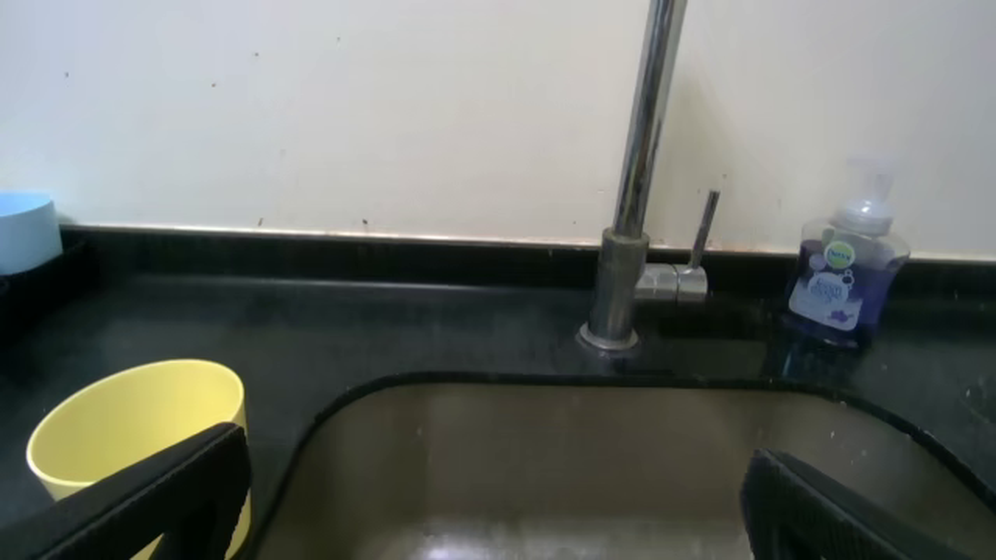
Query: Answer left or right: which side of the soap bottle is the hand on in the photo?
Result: left
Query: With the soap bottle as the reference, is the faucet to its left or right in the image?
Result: left
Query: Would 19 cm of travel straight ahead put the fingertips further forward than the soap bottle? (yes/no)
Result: no
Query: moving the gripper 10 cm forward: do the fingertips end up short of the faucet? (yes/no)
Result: yes
